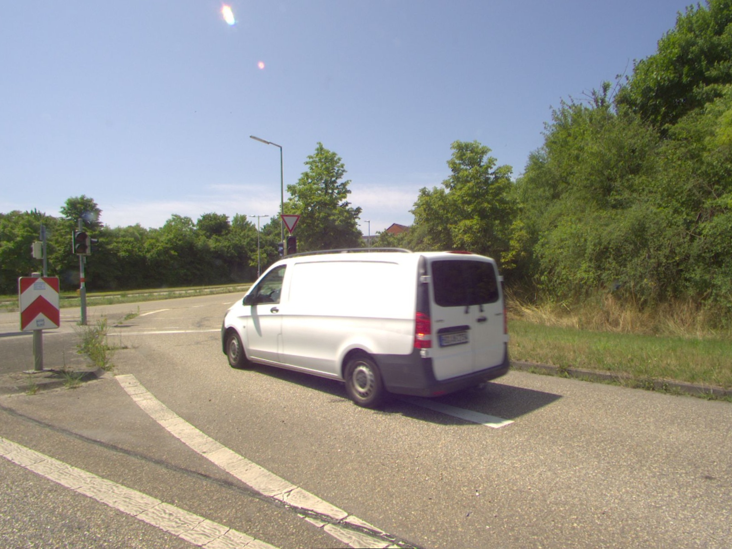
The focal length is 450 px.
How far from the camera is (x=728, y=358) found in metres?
7.29

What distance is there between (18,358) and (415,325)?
7461mm

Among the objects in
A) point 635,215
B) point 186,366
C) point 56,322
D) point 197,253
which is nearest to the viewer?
point 56,322

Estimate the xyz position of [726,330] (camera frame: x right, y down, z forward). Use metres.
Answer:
(9.01, 1.35, 11.17)

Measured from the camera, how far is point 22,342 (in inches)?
400

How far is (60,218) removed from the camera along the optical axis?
59.4 meters

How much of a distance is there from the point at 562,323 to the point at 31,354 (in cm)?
1356

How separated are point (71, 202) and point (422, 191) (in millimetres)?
44817

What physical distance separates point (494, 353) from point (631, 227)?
985 cm

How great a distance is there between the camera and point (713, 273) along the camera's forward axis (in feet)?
39.8

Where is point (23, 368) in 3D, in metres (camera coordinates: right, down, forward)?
(-5.31, 1.40, 6.97)

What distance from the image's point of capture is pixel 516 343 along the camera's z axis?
220 inches

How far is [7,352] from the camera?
8.74 metres

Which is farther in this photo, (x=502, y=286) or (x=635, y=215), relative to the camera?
(x=635, y=215)

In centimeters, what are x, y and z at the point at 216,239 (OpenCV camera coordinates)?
(-2392, -538, 7217)

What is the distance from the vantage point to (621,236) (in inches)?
528

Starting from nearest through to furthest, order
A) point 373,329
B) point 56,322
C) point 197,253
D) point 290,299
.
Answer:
point 373,329 → point 290,299 → point 56,322 → point 197,253

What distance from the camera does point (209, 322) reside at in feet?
53.9

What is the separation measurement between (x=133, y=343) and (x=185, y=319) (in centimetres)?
724

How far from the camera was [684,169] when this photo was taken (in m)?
13.9

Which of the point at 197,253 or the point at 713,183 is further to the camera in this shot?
the point at 197,253

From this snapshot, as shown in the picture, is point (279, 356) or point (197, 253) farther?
point (197, 253)

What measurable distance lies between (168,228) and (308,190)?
48.5 m
